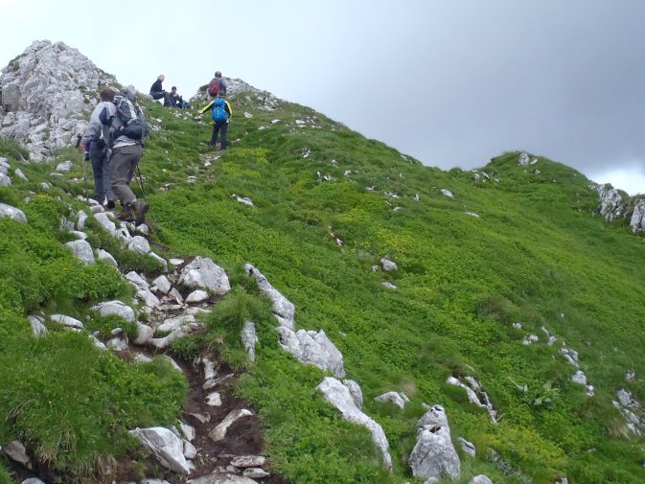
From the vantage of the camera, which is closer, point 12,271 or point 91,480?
point 91,480

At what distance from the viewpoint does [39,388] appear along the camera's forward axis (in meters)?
6.61

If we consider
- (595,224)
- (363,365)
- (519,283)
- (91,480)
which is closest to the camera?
(91,480)

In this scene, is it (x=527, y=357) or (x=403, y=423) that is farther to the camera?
(x=527, y=357)

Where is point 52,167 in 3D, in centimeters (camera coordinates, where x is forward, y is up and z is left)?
(1937, 268, 967)

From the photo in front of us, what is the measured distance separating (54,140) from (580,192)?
3465 centimetres

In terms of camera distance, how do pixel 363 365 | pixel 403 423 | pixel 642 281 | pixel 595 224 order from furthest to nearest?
pixel 595 224, pixel 642 281, pixel 363 365, pixel 403 423

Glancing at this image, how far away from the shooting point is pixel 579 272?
25834 millimetres

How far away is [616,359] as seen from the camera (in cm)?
1872

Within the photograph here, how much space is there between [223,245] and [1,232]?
21.6 ft

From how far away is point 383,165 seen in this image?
1279 inches

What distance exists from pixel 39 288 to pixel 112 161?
7.05m

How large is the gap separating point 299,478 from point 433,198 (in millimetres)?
22990

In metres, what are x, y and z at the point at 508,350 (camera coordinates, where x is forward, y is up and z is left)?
(16.78, -3.13, -5.36)

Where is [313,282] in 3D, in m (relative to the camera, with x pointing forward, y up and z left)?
(16.39, -1.17, 0.27)

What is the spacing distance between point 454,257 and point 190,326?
1371 centimetres

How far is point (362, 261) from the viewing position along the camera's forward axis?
64.9 feet

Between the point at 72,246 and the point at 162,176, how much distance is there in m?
10.9

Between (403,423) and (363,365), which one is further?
(363,365)

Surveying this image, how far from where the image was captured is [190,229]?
54.6 ft

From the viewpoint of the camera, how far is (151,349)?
382 inches

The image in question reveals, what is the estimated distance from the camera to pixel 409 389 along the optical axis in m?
12.6

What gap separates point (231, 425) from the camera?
26.8 feet
